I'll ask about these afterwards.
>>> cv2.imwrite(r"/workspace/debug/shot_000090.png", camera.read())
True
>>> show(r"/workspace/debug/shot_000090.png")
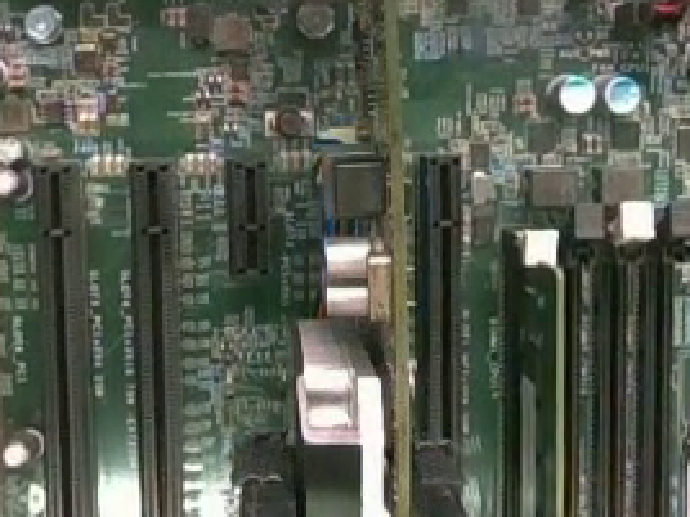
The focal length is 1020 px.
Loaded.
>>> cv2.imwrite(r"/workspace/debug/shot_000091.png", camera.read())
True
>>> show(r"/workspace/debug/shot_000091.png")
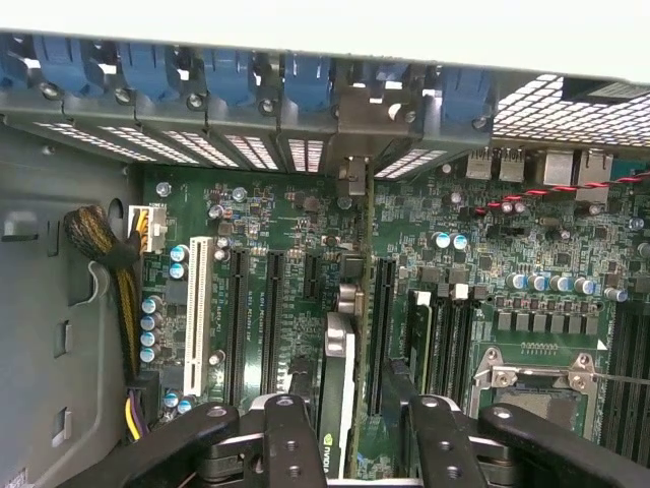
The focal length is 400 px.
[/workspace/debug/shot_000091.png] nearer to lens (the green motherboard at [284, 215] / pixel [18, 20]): pixel [18, 20]
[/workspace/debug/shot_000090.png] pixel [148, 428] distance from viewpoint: 8.9 inches
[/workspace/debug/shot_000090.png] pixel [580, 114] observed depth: 8.9 inches
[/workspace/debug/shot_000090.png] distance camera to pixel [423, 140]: 8.8 inches
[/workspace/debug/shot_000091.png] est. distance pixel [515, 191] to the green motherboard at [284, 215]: 5.2 inches
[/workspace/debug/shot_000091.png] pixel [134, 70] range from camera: 3.9 inches
